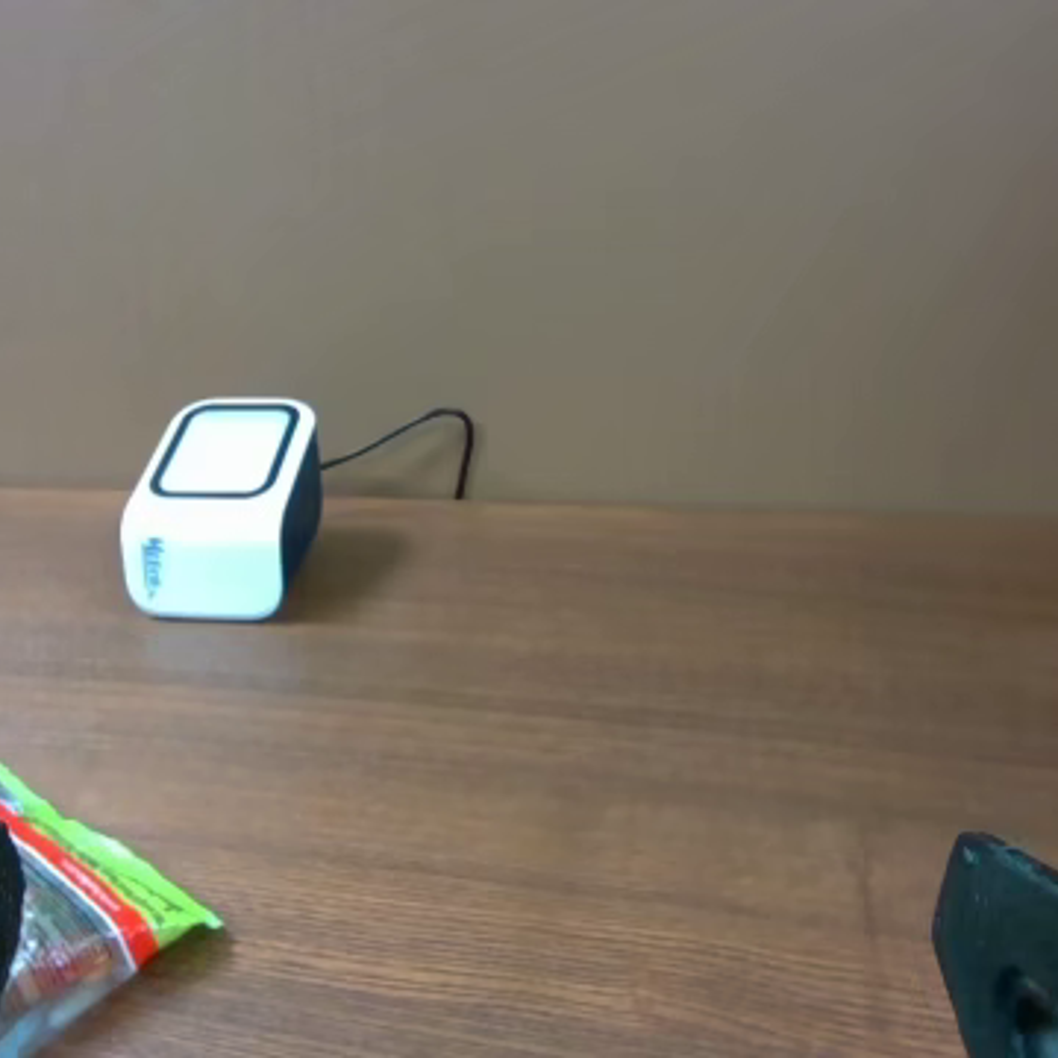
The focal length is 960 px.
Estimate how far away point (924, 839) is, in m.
0.349
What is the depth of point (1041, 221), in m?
0.515
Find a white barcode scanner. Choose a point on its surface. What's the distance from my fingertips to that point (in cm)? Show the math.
Where the fingertips would meet: at (476, 875), depth ≈ 9.5 cm
White barcode scanner: at (224, 509), depth ≈ 49.7 cm
Forward = object depth − fingertip depth = 49.7 − 9.5 = 40.2 cm
Right of the fingertips ≈ -13.2 cm
Down from the fingertips ≈ -4.3 cm
Straight-line distance = √(forward² + right² + down²) = √(40.2² + (-13.2)² + (-4.3)²) = 42.5 cm
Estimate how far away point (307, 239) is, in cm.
59.2
